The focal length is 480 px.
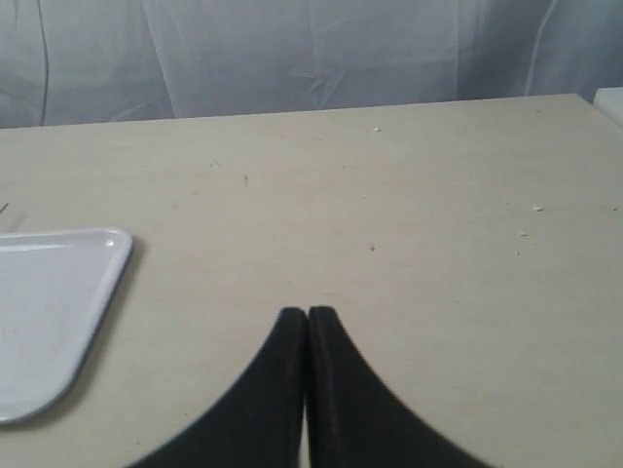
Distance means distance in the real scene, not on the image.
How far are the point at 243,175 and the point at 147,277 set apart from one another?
7.12 inches

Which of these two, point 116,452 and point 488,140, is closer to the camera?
point 116,452

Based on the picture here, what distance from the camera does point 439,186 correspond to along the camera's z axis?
1.637ft

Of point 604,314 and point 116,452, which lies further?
point 604,314

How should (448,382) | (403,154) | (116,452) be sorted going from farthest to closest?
(403,154)
(448,382)
(116,452)

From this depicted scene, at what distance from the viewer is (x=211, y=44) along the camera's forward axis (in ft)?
2.498

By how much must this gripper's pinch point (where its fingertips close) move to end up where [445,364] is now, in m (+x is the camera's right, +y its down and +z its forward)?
(0.090, 0.067, 0.198)

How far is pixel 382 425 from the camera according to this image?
6.9 centimetres

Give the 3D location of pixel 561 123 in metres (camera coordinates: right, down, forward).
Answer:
(0.311, -0.112, 0.600)

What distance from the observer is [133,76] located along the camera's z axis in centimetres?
80.0

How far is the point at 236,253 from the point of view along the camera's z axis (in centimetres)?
42.9

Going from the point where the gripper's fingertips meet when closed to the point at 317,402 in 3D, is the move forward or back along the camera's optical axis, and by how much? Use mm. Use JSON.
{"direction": "back", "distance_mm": 33}

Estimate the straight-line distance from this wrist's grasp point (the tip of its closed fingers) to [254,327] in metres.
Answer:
0.245

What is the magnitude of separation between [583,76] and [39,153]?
81.8cm

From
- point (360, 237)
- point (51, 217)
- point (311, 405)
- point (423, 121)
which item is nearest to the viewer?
point (311, 405)

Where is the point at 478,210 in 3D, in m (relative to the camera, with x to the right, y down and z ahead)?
(0.161, -0.003, 0.460)

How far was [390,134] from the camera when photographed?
0.608 metres

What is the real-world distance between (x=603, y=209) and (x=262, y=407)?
0.468 metres

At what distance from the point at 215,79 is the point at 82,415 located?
602 mm

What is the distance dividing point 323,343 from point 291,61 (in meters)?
0.731

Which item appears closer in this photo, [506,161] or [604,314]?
[604,314]

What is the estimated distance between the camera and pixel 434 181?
0.507 metres

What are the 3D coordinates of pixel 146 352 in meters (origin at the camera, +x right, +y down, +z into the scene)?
(-0.117, 0.099, 0.344)

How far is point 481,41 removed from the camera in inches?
29.53

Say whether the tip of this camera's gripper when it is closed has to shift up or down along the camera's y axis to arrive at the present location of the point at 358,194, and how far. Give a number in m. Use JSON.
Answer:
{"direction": "up", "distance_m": 0.052}

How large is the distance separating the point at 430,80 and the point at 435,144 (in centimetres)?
25.3

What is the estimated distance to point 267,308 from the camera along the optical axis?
1.217ft
